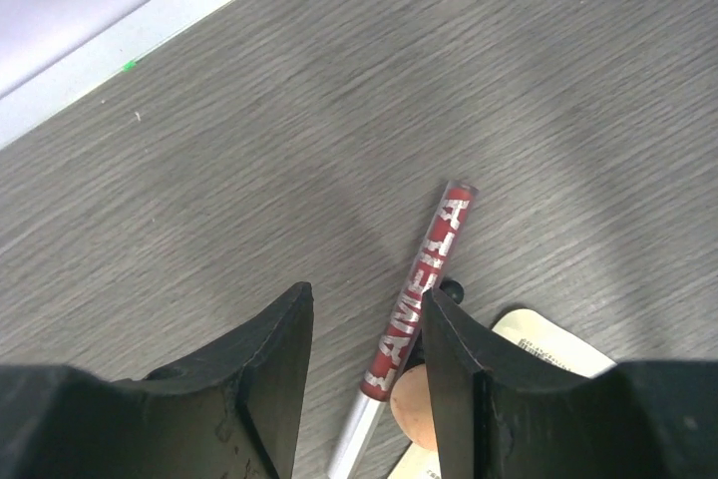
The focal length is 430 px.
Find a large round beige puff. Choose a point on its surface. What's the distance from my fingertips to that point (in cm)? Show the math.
Where the fingertips would meet: at (365, 297), depth ~ 14.9 cm
Large round beige puff: at (409, 394), depth ~ 16.4 cm
Ahead = object depth - fingertip depth = 16.4 - 14.9 = 1.5 cm
Right of the fingertips ~ 1.7 cm
Down from the fingertips ~ 3.9 cm
Straight-line distance = sqrt(ahead**2 + right**2 + down**2) = sqrt(1.5**2 + 1.7**2 + 3.9**2) = 4.5 cm
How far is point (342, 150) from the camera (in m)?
0.183
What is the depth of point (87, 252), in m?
0.194
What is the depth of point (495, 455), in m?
0.062
